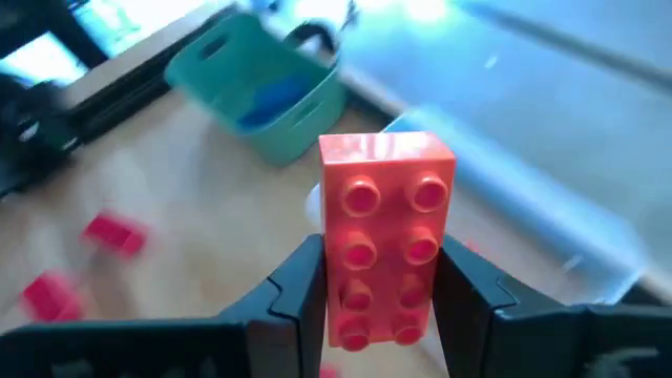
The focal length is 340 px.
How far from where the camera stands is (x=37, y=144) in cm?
45.4

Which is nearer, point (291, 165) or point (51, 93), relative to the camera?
point (291, 165)

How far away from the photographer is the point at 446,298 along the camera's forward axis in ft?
0.27

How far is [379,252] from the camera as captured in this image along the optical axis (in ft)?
0.29

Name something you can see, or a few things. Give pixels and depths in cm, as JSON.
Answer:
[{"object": "red block", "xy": [385, 211], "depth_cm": 8.6}]

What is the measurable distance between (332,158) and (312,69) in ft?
1.25

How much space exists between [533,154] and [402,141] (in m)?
0.31

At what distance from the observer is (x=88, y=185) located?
1.473 feet

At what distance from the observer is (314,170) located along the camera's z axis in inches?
15.37

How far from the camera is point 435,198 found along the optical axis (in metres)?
0.08

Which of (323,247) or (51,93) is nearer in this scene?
(323,247)

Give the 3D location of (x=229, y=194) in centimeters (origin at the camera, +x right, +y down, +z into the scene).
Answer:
(-13.1, 0.5, 39.6)

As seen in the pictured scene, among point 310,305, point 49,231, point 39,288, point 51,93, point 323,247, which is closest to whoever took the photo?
point 310,305

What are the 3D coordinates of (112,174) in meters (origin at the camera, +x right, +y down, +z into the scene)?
(-0.305, -0.021, 0.449)

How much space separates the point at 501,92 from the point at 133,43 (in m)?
0.61

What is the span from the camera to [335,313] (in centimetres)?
9.6

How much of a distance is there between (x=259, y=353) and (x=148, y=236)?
40.2 centimetres

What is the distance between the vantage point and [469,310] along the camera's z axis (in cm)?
7.0
